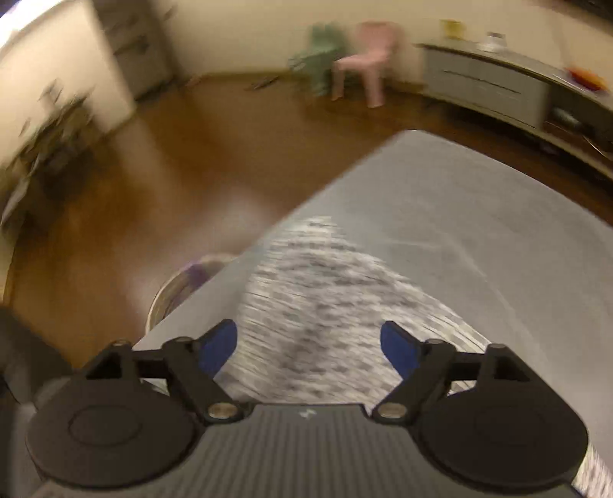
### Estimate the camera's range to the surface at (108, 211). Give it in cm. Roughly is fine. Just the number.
151

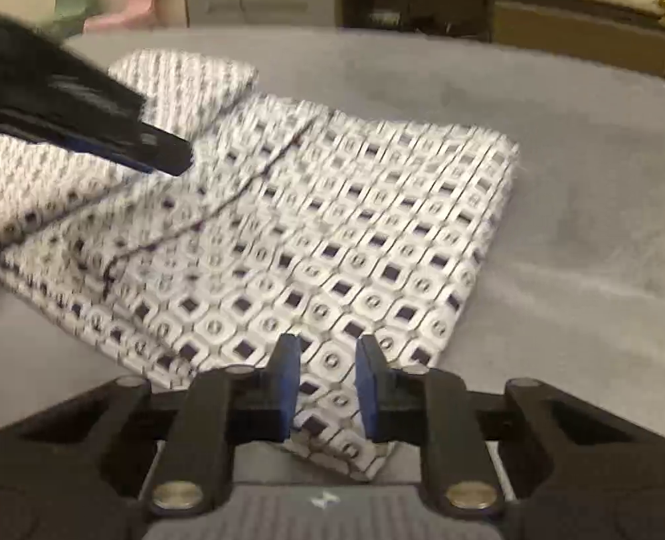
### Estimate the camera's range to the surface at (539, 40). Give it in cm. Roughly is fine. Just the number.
136

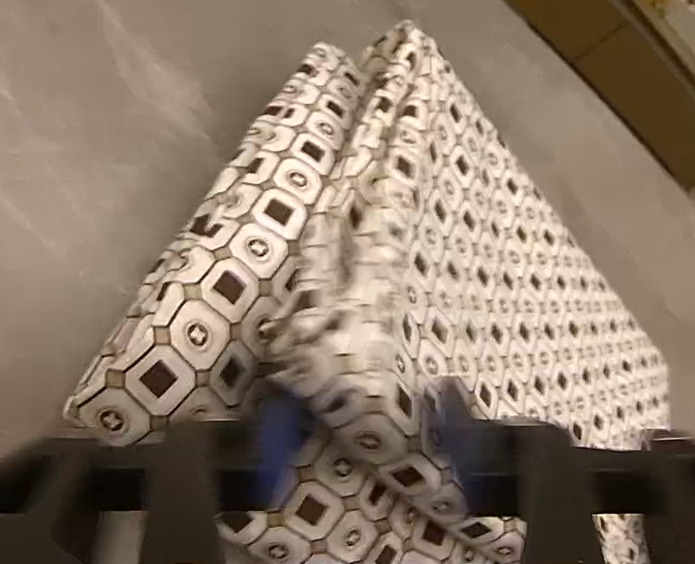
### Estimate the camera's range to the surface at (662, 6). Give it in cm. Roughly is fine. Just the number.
157

